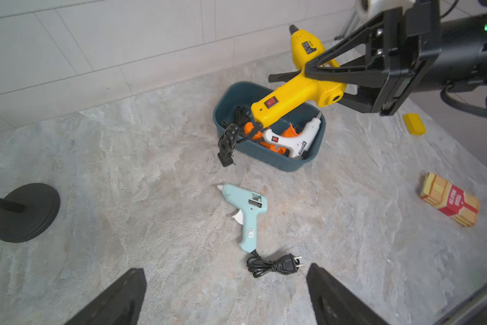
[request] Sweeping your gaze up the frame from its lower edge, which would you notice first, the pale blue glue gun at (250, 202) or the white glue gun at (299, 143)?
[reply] The pale blue glue gun
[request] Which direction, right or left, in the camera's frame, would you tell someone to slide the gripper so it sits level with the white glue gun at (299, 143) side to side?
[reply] Right
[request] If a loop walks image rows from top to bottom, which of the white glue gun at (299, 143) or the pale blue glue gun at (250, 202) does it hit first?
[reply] The white glue gun
